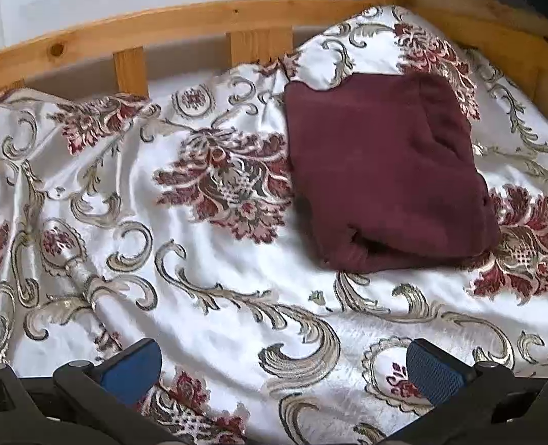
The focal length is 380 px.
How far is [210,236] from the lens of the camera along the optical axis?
34.5 cm

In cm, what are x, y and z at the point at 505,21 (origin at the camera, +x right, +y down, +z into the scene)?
(39.1, -35.6, 50.1)

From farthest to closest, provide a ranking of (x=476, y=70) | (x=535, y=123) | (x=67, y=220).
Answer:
(x=476, y=70) → (x=535, y=123) → (x=67, y=220)

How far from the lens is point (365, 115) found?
44.0 cm

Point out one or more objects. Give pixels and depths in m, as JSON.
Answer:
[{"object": "folded maroon garment", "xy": [386, 174], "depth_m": 0.345}, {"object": "floral bedspread", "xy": [76, 230], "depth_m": 0.335}, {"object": "wooden bed rail", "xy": [178, 27], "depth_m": 0.514}]

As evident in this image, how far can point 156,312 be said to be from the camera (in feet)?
0.94

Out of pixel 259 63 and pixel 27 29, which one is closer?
pixel 27 29

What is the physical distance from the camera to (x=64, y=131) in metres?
0.42

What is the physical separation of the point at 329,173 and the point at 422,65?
0.30 m

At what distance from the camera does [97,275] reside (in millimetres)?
281

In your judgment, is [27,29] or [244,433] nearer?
[244,433]

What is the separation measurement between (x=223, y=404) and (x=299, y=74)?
465 millimetres

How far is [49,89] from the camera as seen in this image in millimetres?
473

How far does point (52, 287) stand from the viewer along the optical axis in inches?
11.41

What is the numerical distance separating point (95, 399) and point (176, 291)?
0.23 metres

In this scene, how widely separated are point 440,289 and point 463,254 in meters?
0.04

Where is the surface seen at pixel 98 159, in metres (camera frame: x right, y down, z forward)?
(-0.206, -0.077, 0.413)

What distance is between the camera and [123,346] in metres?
0.25
